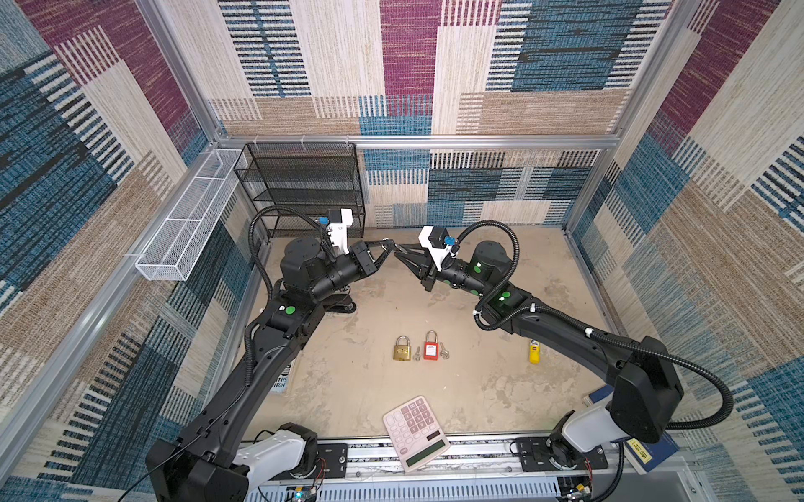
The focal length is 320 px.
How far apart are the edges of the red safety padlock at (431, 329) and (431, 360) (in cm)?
9.3
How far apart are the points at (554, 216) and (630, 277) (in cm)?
38.7
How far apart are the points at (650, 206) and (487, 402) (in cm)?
69.2
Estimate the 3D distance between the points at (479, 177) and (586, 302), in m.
0.545
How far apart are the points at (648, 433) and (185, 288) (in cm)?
99.3
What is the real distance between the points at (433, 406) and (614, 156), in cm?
94.8
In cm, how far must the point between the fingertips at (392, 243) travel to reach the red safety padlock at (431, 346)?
38.8
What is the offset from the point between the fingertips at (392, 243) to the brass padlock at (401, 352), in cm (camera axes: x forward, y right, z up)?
24.2, 1.6, -29.7
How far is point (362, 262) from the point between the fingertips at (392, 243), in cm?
10.6
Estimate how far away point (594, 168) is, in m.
1.075
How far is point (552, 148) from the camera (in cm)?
103.9
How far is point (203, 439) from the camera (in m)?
0.390
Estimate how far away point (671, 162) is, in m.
0.794
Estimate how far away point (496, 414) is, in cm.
81.1
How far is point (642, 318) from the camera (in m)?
0.902
